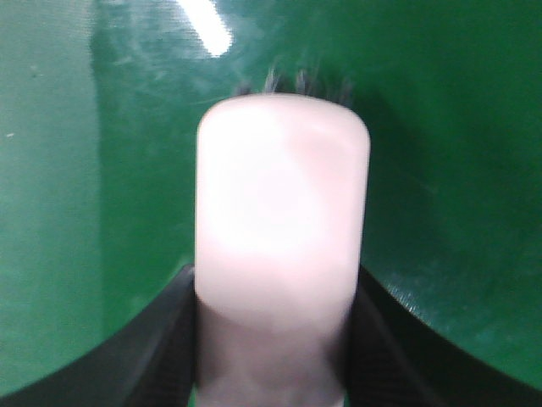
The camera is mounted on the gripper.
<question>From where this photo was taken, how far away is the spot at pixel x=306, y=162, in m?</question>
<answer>0.095 m.</answer>
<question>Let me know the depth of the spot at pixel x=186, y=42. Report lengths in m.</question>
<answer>0.154 m.</answer>
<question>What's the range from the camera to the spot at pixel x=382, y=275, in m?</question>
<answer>0.183 m.</answer>
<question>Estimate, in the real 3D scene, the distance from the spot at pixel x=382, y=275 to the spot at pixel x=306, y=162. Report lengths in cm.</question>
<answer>10.7 cm.</answer>
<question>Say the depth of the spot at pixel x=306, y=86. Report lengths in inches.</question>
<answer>6.1 in.</answer>
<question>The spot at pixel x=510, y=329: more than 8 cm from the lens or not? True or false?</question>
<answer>True.</answer>
